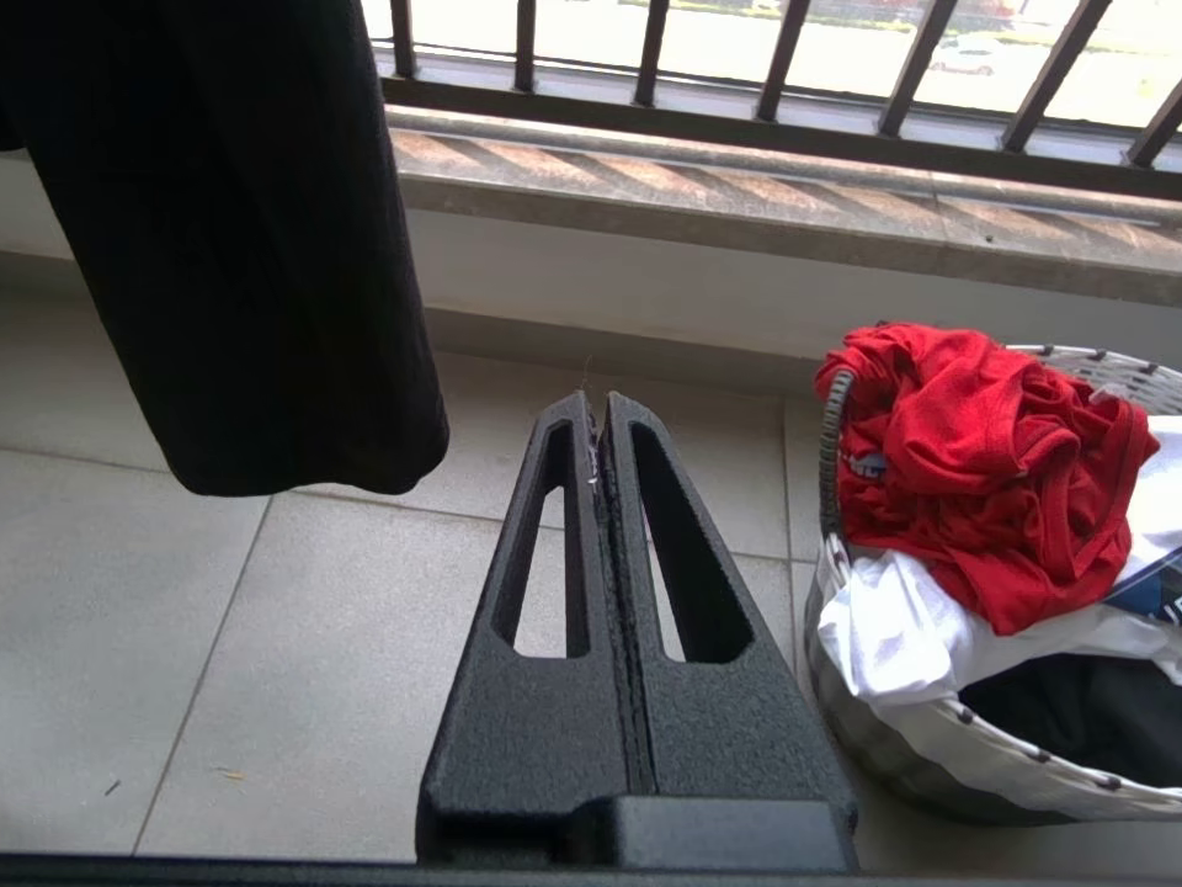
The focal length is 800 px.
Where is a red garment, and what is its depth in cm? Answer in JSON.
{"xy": [996, 500], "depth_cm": 48.9}
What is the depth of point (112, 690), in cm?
79.3
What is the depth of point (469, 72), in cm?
85.0
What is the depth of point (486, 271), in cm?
93.4
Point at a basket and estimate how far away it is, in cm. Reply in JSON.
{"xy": [974, 774], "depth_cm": 54.4}
